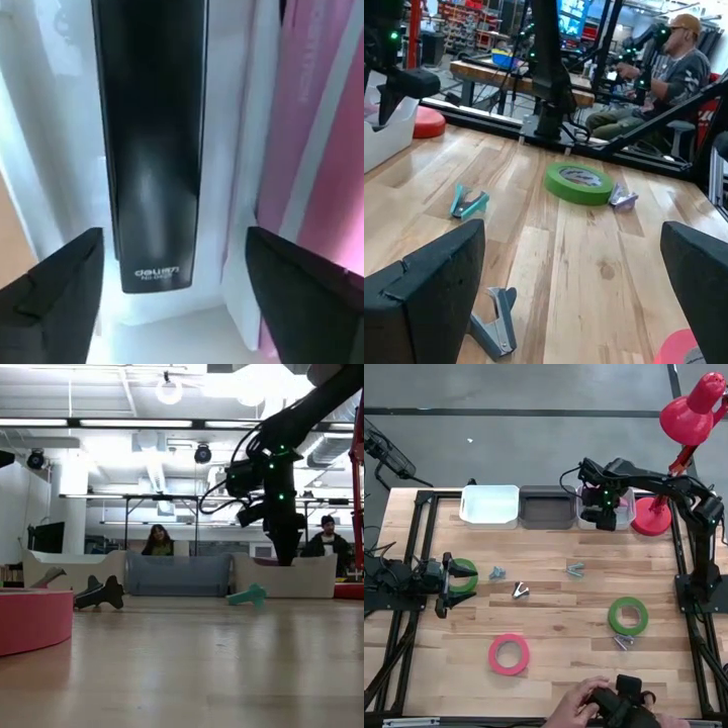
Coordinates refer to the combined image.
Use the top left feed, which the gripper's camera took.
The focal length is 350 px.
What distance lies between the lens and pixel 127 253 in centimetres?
11.7

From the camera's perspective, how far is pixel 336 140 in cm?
9.8

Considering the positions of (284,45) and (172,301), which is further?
(172,301)

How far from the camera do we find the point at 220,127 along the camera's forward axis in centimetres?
14.1

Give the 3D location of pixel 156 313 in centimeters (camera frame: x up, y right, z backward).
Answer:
(-6.8, -1.4, -18.0)

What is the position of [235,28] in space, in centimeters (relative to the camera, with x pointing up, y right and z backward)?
(5.4, 1.8, -12.6)

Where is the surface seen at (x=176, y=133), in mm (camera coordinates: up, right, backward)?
(14, -2, -101)

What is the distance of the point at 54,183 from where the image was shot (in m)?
0.14

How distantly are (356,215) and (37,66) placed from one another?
4.58 inches

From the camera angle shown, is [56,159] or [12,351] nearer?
[12,351]

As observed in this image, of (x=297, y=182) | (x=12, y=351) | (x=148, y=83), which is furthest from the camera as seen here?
(x=297, y=182)

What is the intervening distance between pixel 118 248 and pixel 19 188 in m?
0.06

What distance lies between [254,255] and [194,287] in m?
0.09

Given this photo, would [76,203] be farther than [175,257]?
Yes

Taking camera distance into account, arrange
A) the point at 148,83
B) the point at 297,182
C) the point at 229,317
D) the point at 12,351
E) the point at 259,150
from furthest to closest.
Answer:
the point at 229,317 > the point at 259,150 > the point at 297,182 > the point at 148,83 > the point at 12,351

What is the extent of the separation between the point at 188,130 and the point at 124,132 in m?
0.02

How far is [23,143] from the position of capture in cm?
13.6

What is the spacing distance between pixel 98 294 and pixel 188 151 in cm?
4.8

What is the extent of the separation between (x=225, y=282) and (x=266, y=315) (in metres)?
0.08

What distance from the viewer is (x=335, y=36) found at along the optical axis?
0.316 ft

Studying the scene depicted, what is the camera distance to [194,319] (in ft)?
0.60

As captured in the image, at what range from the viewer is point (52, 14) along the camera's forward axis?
0.389 ft

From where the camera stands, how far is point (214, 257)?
0.17 meters
